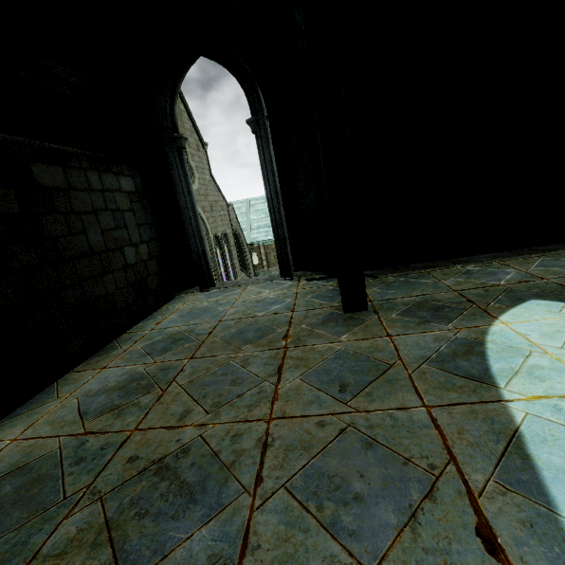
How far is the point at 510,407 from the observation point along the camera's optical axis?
212 centimetres

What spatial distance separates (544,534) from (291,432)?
1.44m

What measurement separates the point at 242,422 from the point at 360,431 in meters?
0.94

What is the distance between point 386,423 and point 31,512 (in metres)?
2.44

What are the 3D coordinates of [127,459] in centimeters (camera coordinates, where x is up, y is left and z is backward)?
(-133, 117, -231)

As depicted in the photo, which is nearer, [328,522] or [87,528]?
[328,522]

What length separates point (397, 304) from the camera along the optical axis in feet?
14.0

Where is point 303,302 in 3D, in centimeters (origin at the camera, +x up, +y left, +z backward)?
(-34, -36, -507)

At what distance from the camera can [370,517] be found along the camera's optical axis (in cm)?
158

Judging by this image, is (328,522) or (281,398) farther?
(281,398)

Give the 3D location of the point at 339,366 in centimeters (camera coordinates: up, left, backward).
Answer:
(-84, -57, -301)

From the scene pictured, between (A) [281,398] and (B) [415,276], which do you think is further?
(B) [415,276]

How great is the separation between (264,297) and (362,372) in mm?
3193

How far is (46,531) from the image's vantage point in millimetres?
1847

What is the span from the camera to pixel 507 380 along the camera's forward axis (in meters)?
2.38

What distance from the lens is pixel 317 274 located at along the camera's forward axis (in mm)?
6577

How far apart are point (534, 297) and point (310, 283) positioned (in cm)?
352

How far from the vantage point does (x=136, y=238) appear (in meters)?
5.87

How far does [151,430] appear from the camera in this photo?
2578mm

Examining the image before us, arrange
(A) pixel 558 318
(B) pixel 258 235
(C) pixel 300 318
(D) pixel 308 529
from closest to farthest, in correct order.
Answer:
(D) pixel 308 529 → (A) pixel 558 318 → (C) pixel 300 318 → (B) pixel 258 235

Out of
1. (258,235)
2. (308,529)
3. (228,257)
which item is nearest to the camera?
(308,529)

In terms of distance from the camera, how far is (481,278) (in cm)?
472

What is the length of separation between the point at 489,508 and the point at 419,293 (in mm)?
3355
